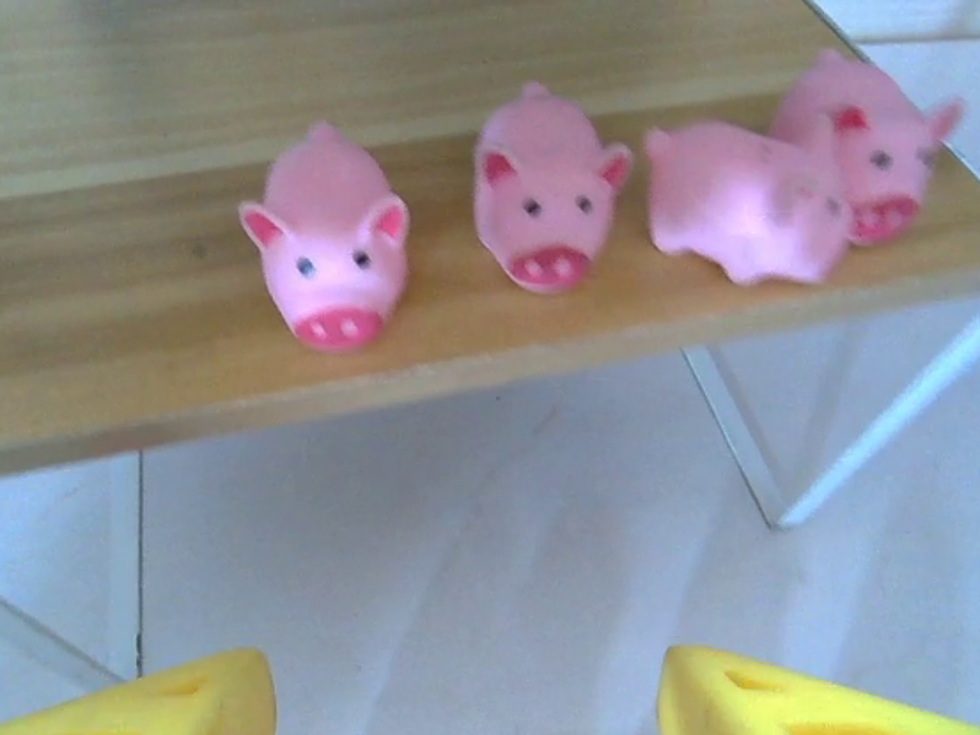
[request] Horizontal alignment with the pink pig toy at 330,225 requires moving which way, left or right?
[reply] Left
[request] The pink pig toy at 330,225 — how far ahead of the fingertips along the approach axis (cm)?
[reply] 7.2 centimetres
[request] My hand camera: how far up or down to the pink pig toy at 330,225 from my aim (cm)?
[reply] Up: 4.8 centimetres
